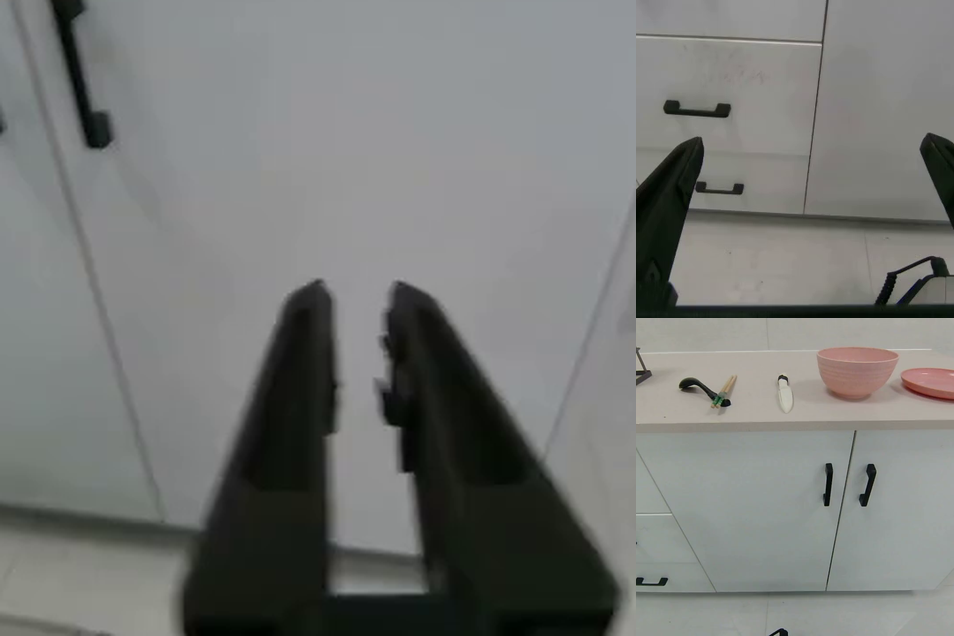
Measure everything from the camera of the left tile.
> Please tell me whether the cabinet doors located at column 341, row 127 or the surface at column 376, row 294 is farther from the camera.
surface at column 376, row 294
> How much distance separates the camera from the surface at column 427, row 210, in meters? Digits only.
0.404
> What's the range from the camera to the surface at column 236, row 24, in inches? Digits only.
13.7
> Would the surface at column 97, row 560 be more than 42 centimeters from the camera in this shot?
yes
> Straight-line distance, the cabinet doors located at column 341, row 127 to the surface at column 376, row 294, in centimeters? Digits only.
12.9
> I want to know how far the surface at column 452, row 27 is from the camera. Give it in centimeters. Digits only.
33.1
